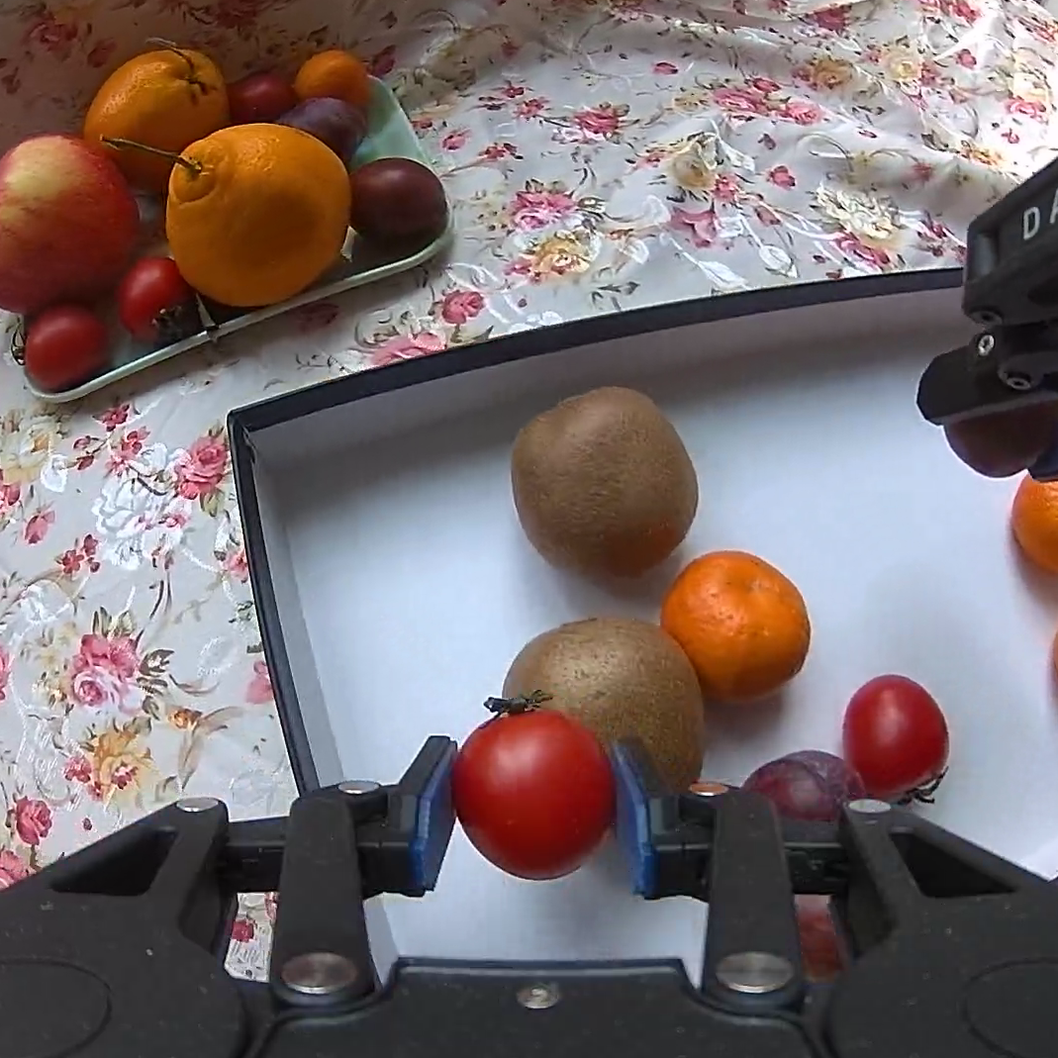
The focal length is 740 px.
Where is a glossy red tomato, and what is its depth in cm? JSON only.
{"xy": [534, 792], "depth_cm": 12.6}
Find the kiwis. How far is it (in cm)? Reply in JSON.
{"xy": [604, 480], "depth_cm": 19.1}
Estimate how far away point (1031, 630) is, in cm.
23.1
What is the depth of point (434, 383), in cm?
21.3
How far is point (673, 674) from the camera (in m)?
0.180
